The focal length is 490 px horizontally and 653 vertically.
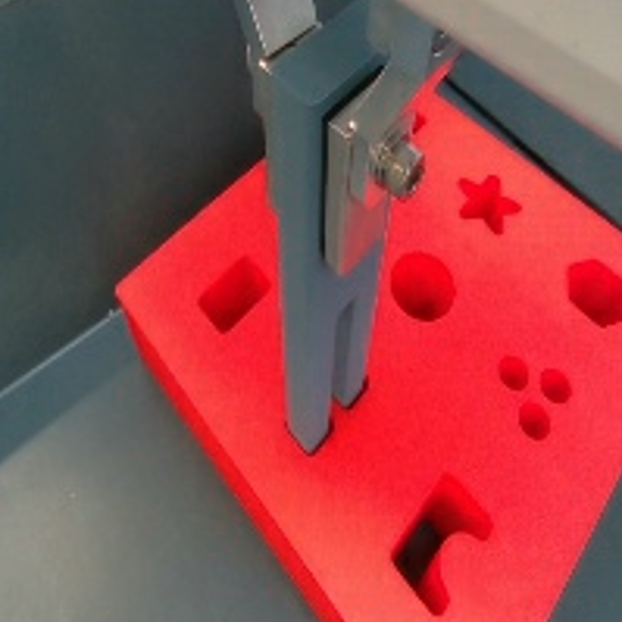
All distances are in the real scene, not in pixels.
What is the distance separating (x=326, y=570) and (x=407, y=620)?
35mm

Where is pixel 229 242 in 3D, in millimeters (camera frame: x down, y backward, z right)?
(-29, -276, -46)

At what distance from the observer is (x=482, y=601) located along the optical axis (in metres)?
0.20

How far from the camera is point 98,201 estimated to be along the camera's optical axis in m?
0.28

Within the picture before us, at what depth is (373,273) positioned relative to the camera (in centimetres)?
18.6

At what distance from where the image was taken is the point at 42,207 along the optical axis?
25.9 centimetres

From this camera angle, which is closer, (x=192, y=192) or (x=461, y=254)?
(x=461, y=254)

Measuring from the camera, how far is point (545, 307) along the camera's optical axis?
0.26 m

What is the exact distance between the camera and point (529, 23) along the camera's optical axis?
0.213ft

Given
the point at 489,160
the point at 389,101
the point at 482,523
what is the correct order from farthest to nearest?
the point at 489,160, the point at 482,523, the point at 389,101

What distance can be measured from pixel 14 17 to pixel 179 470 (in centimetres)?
18.6

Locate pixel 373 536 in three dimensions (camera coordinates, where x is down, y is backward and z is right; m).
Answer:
(0.071, -0.206, 0.026)

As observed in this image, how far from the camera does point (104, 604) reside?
238 millimetres

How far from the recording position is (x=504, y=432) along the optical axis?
0.23 metres

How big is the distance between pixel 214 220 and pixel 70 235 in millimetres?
82

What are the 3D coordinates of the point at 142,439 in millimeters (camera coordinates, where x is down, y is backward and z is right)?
(55, -277, -97)

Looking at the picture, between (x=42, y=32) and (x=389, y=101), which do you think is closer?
(x=389, y=101)

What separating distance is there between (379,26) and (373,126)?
1.8 centimetres

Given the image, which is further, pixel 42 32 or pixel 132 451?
pixel 132 451

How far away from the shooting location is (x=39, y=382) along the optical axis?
0.955 ft

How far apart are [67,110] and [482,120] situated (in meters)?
0.32

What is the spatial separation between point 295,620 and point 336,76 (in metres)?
0.20

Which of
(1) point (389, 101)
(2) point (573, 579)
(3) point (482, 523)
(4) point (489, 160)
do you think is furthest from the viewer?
(4) point (489, 160)
